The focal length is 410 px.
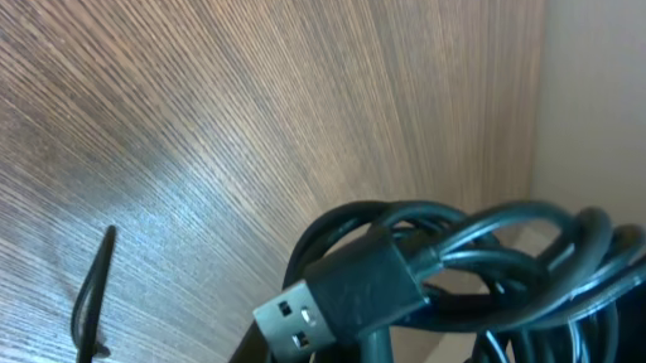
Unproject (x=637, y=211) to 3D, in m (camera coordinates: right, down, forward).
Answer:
(0.452, 0.043, 0.610)

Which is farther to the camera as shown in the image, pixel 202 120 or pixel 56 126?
pixel 202 120

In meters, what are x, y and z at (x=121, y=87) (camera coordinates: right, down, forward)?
(-0.091, -0.042, 0.179)

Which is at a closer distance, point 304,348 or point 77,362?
point 304,348

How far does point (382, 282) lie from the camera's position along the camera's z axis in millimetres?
81

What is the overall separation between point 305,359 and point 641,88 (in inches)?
21.14

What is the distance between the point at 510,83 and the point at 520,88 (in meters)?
0.04

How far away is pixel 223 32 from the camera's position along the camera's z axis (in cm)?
20.3

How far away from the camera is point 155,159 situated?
0.21m

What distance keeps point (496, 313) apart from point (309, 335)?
0.04m

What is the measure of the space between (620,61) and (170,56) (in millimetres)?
477

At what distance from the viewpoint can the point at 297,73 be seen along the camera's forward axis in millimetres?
248

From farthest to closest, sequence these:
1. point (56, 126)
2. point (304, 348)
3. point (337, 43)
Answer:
point (337, 43) > point (56, 126) > point (304, 348)

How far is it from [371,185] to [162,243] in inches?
7.49

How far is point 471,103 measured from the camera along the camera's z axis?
0.43m

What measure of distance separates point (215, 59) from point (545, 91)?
1.607 ft

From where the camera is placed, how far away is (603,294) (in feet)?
0.34

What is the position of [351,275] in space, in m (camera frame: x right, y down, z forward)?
(0.006, 0.019, 0.082)

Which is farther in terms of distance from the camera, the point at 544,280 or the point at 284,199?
the point at 284,199

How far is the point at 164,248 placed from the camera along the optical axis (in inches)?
9.22

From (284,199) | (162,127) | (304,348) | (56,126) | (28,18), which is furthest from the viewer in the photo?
(284,199)

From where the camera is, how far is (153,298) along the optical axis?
0.24 metres

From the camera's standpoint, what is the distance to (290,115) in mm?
259
